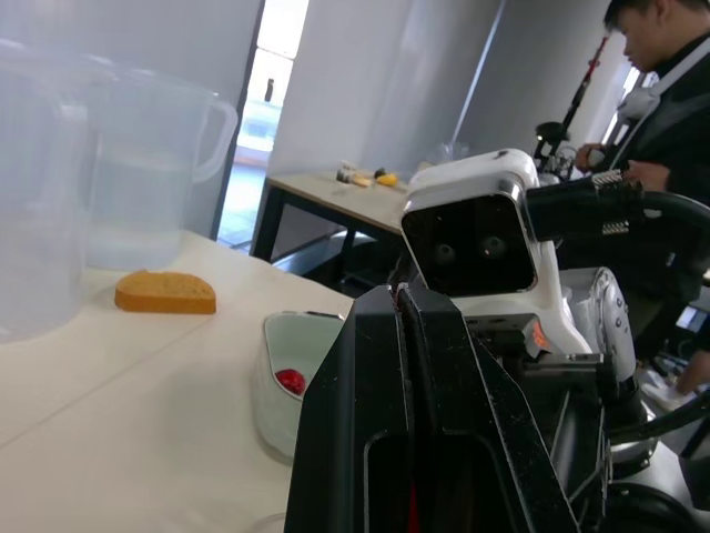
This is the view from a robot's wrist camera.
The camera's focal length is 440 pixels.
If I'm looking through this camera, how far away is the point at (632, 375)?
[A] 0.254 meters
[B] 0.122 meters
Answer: [A]
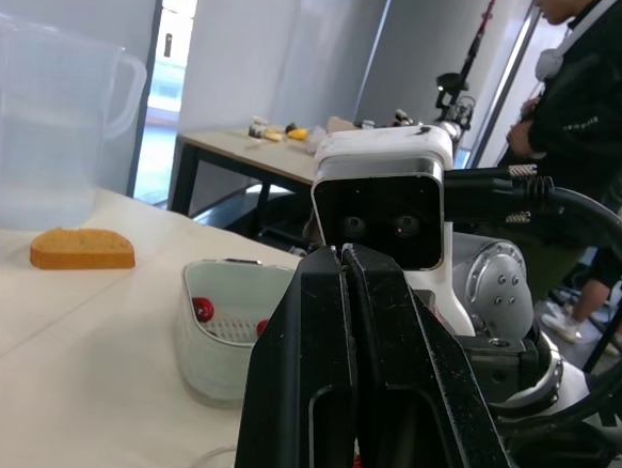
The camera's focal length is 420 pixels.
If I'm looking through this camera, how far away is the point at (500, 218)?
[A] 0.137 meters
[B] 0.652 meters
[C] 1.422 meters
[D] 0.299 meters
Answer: [A]
